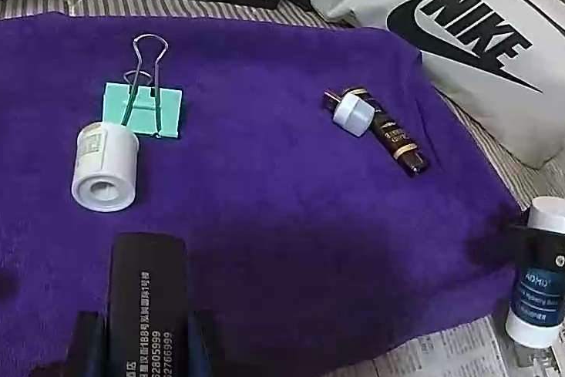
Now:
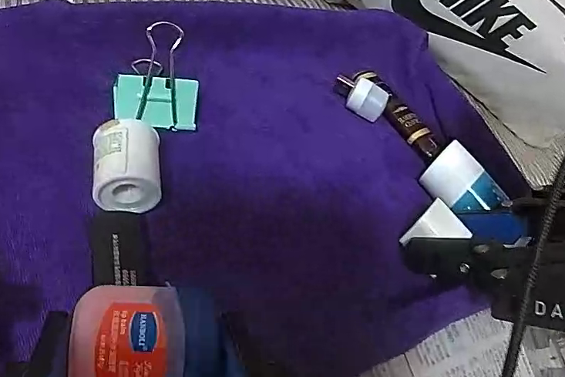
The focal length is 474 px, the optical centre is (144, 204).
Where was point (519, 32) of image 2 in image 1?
[515, 51]
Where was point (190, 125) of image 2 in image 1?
[173, 132]
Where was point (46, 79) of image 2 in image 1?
[40, 87]
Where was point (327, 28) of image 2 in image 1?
[318, 45]
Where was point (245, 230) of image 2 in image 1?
[217, 234]
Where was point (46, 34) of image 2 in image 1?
[42, 45]
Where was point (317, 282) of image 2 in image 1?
[286, 286]
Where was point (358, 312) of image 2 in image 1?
[326, 318]
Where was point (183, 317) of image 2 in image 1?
moved
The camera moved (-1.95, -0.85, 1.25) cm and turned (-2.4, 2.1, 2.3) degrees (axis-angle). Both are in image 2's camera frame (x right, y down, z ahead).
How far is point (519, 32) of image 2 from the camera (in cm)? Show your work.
In image 1: (515, 51)
Lens distortion: too large to triangulate
Depth by eye ≈ 27.5 cm
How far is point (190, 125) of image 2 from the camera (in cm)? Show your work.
In image 1: (173, 132)
Lens distortion: small
Without the rotation = (173, 132) rotated by (2.4, -2.1, -2.3) degrees = (152, 111)
Disparity in x = 152 - 190 = -38 px
Pixels from centre = 152 - 144 = 8 px
Depth = (focal length * move right - pixels from centre * move ahead) / disparity = (474 * (-1.95) - 8 * 1.25) / (-38) = (-924.3 - 10) / (-38) = -934.3 / (-38) = 24.6 cm
